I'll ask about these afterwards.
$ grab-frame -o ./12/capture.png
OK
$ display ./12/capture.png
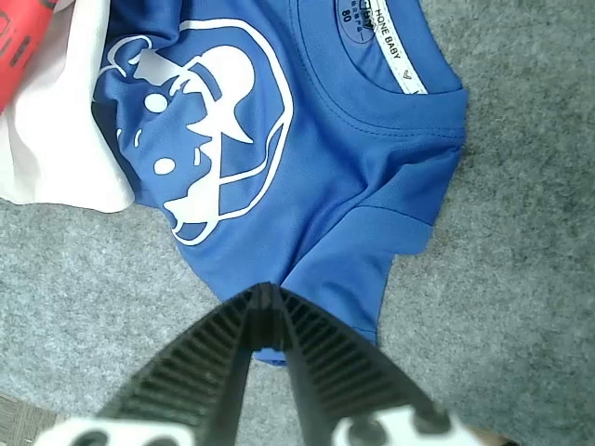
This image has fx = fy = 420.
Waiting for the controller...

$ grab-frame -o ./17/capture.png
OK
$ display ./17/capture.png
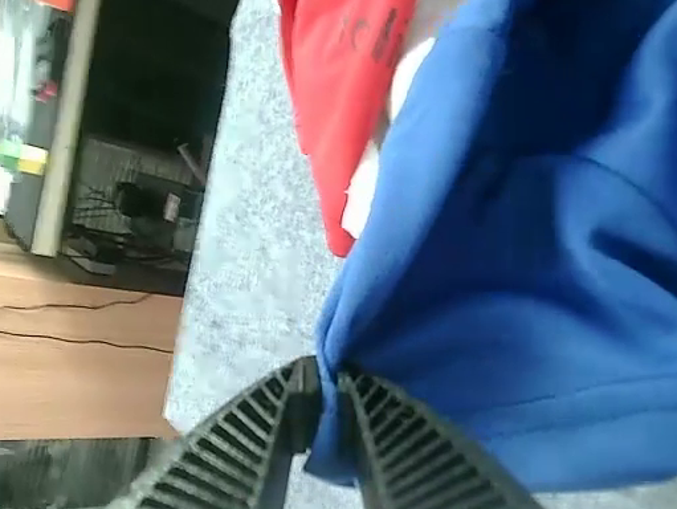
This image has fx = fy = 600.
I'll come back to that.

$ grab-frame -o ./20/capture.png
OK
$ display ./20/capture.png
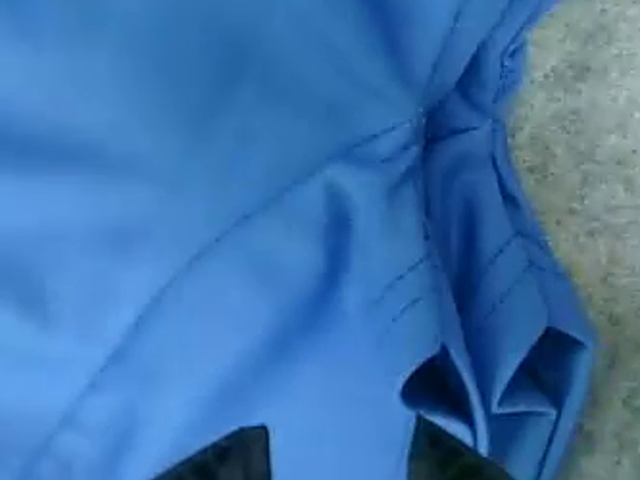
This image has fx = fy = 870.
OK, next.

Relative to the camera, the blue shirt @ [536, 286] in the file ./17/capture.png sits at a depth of 14 cm.
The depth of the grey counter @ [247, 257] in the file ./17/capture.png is 36 cm.
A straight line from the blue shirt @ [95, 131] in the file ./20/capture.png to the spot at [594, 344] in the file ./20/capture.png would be 12 cm long.
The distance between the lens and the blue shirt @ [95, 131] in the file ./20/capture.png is 20 cm.
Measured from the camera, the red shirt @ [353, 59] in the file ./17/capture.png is 23 cm away.
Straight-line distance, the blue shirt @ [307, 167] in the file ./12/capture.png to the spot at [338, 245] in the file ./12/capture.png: 4 cm.
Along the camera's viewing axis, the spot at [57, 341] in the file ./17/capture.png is 126 cm out.
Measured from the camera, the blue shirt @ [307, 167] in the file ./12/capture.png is 22 cm away.
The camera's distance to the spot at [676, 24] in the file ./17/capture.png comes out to 13 cm.
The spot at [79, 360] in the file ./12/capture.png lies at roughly 28 cm from the camera.
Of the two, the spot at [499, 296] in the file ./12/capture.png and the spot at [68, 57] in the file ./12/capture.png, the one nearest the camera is the spot at [68, 57] in the file ./12/capture.png.
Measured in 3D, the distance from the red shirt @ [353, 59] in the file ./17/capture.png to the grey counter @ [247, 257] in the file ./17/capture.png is 16 cm.
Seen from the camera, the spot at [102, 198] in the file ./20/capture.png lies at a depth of 20 cm.
